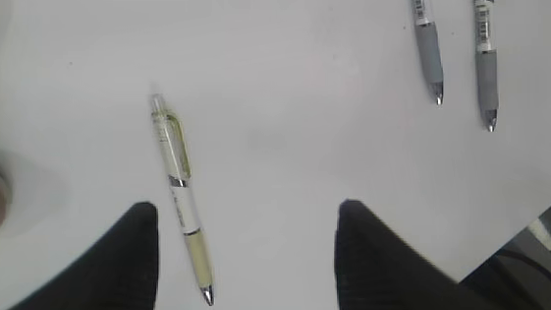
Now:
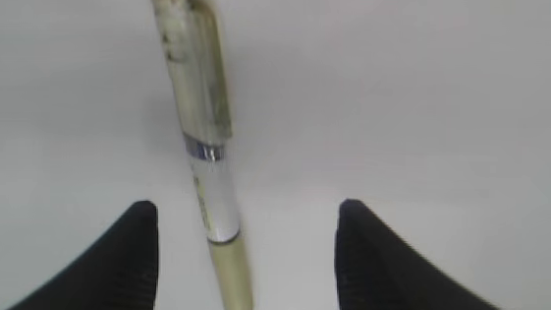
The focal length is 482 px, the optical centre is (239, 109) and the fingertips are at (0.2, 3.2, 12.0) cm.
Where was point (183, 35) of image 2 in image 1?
[165, 130]
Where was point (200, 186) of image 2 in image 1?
[178, 201]
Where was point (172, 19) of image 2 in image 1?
[160, 123]
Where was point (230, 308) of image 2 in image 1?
[198, 277]
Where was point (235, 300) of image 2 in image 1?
[201, 272]
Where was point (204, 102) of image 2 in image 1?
[177, 160]
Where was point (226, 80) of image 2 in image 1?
[185, 151]
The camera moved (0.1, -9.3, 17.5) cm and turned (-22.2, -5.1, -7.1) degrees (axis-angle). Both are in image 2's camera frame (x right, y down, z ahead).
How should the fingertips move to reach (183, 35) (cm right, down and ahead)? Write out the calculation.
Match in image 1: (165, 130)
Lens distortion: small
Corrected for the turn = (165, 130) rotated by (22.2, 5.1, 7.1) degrees = (216, -70)
Shift in y = -70 - 35 = -105 px
Pixels from centre = -70 - 109 = -179 px
Depth = (focal length * move down - pixels from centre * move ahead) / shift = (482 * (-9.3) - (-179) * 17.5) / (-105) = (-4482.6 - (-3132.5)) / (-105) = -1350.1 / (-105) = 12.9 cm
Right of the camera = (x - centre x) * depth / focal length = (183 - 239) * 12.9 / 482 = -1.5 cm
Down from the camera = (y - centre y) * depth / focal length = (35 - 109) * 12.9 / 482 = -2.0 cm
Offset = (right, down, depth) - fingertips = (-1.5, -2.0, 12.9) - (0.2, 3.2, 12.0) = (-1.7, -5.2, 0.9) cm
If I closed now, would that point be between the fingertips? no
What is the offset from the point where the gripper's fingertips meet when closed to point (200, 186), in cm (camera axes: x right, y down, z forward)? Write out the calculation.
Match in image 1: (178, 201)
Lens distortion: small
Corrected for the turn = (178, 201) rotated by (22.2, 5.1, 7.1) degrees = (222, 7)
Shift in y = 7 - 186 = -179 px
Pixels from centre = 7 - 109 = -102 px
Depth = (focal length * move down - pixels from centre * move ahead) / shift = (482 * (-9.3) - (-102) * 17.5) / (-179) = (-4482.6 - (-1785)) / (-179) = -2697.6 / (-179) = 15.1 cm
Right of the camera = (x - centre x) * depth / focal length = (200 - 239) * 15.1 / 482 = -1.2 cm
Down from the camera = (y - centre y) * depth / focal length = (186 - 109) * 15.1 / 482 = 2.4 cm
Offset = (right, down, depth) - fingertips = (-1.2, 2.4, 15.1) - (0.2, 3.2, 12.0) = (-1.4, -0.8, 3.1) cm
If I closed now, would that point be between the fingertips? no
